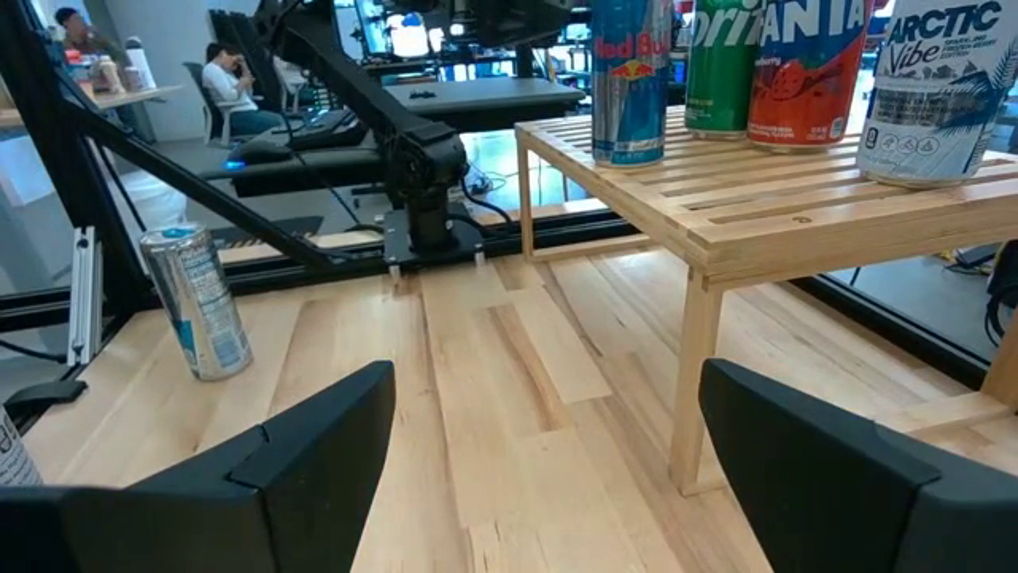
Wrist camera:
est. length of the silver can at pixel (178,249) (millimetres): 135
